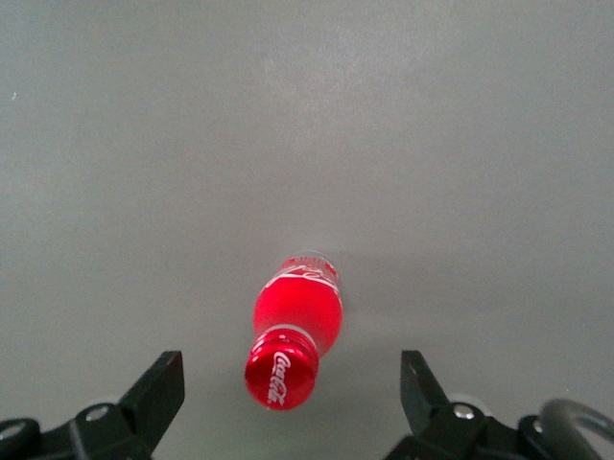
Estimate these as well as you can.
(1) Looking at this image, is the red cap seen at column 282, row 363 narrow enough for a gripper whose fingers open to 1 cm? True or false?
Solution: false
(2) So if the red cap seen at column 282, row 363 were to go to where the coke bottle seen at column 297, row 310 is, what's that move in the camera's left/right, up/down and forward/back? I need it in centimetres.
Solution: 0.4 cm to the right, then 0.9 cm up, then 4.4 cm forward
